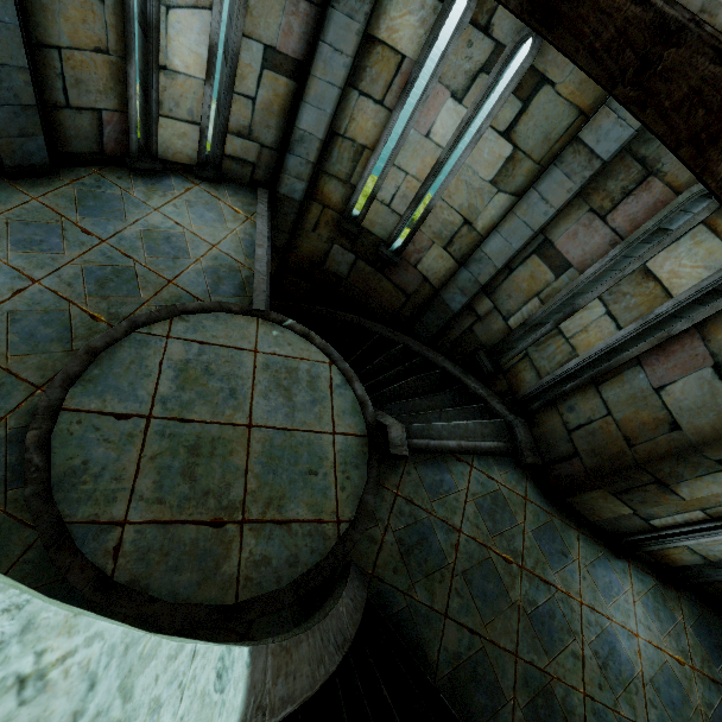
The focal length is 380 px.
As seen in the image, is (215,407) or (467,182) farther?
(467,182)

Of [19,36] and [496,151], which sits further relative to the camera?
[496,151]

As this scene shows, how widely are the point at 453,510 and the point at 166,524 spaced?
128 inches

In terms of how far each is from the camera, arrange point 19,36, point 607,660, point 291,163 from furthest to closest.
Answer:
point 291,163, point 607,660, point 19,36

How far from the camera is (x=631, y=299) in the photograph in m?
4.69

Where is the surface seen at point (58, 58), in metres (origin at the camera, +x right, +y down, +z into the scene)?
(-3.34, -3.34, 4.13)

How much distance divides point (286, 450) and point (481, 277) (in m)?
4.11

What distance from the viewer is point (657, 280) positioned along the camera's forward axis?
4446 mm

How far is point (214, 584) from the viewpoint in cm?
339

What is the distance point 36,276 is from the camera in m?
4.14

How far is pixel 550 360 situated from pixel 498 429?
1279 millimetres

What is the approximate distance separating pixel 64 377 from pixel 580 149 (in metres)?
6.31

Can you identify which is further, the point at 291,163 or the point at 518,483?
the point at 291,163

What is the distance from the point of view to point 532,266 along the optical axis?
221 inches

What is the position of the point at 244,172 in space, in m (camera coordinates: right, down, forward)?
(-1.93, -3.10, 6.21)

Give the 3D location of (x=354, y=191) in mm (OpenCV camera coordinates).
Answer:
(-118, -2863, 6402)

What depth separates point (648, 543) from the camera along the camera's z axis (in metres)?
5.33

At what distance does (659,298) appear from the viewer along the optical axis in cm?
443

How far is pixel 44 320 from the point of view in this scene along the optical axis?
3.94 metres

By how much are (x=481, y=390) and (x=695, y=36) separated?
5.08 m

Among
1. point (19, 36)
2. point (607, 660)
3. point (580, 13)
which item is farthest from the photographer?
point (607, 660)

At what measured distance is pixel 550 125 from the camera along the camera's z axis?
4810mm

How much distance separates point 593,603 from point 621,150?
564 cm
